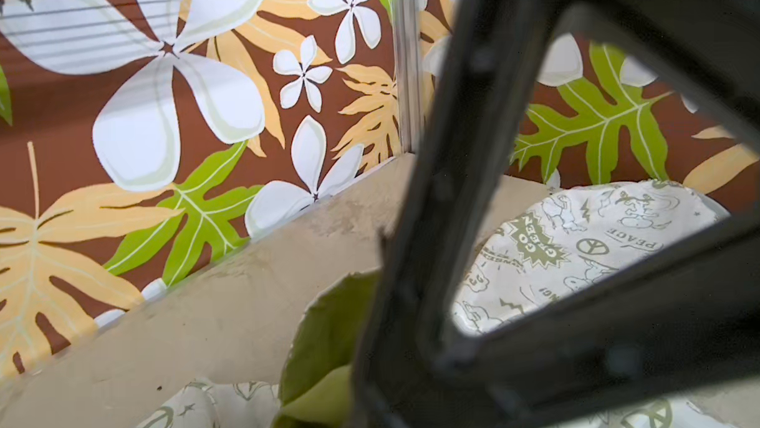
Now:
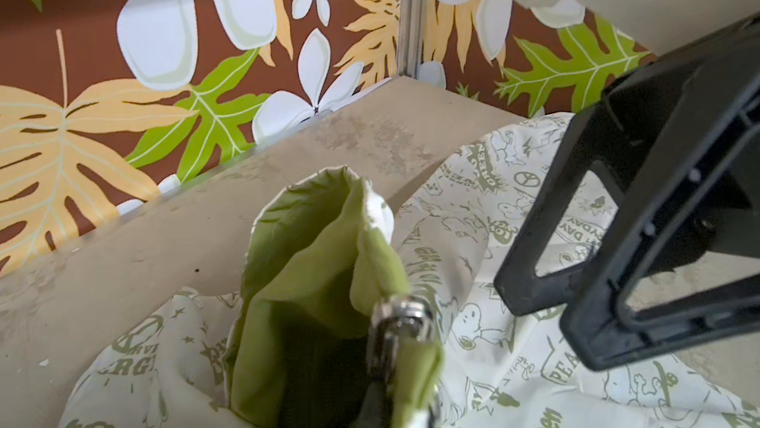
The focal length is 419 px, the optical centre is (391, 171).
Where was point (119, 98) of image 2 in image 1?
[96, 204]
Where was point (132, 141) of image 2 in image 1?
[111, 247]
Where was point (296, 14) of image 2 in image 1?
[285, 103]
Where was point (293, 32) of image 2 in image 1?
[283, 121]
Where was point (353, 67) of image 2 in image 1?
[353, 150]
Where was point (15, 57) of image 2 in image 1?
out of view
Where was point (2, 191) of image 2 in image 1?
out of view
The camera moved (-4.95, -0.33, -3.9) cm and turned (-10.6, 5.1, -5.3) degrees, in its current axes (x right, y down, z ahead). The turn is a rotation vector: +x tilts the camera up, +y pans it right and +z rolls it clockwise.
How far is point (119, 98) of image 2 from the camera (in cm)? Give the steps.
Same point in image 1: (96, 204)
Lens distortion: small
With the camera's turn undone = (96, 204) rotated by (10.6, -5.1, 5.3) degrees = (35, 94)
Shift in x = 35 − 119 = -84 px
Pixels from centre = 35 − 391 = -356 px
Depth = (focal length × move right − pixels from centre × move ahead) ÷ shift = (419 × (-4.95) − (-356) × (-3.9)) ÷ (-84) = (-2074.05 − 1388.4) ÷ (-84) = -3462.45 ÷ (-84) = 41.2 cm
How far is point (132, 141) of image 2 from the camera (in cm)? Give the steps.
Same point in image 1: (111, 247)
Lens distortion: small
With the camera's turn undone = (111, 247) rotated by (10.6, -5.1, 5.3) degrees = (54, 142)
Shift in x = 54 − 132 = -78 px
Pixels from centre = 54 − 391 = -337 px
Depth = (focal length × move right − pixels from centre × move ahead) ÷ shift = (419 × (-4.95) − (-337) × (-3.9)) ÷ (-78) = (-2074.05 − 1314.3) ÷ (-78) = -3388.35 ÷ (-78) = 43.4 cm
